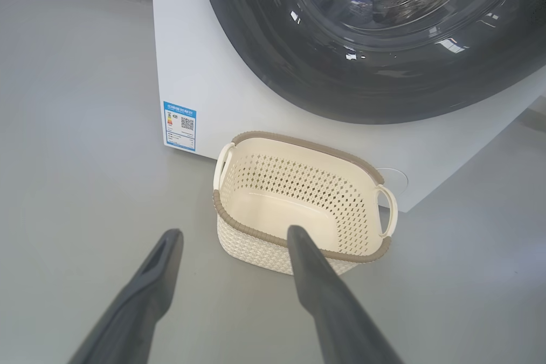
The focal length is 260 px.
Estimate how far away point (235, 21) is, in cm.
32.7
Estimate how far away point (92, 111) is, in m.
0.617
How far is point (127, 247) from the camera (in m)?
0.440
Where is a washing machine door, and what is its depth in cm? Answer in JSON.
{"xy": [329, 91], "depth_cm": 36.6}
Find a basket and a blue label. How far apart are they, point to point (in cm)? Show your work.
Basket: pixel (307, 184), depth ≈ 54.3 cm
Blue label: pixel (179, 125), depth ≈ 51.6 cm
Gap in the image plane ≈ 28.2 cm
Depth gap = 54.3 − 51.6 = 2.7 cm
Straight-line distance = √(gap in the image plane² + depth gap²) = √(28.2² + 2.7²) = 28.3 cm
